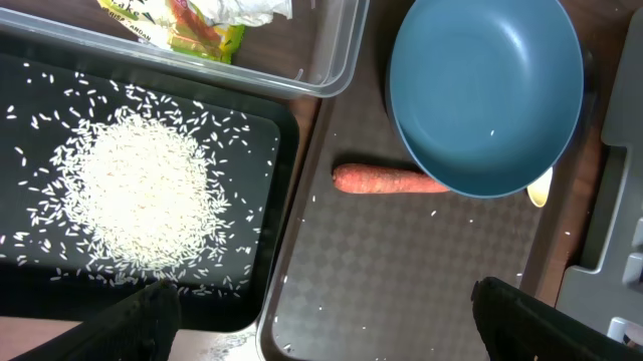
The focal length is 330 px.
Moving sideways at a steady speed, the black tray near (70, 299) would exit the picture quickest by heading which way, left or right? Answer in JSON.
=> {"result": "left"}
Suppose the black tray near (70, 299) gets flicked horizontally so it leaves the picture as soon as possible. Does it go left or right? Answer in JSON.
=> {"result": "left"}
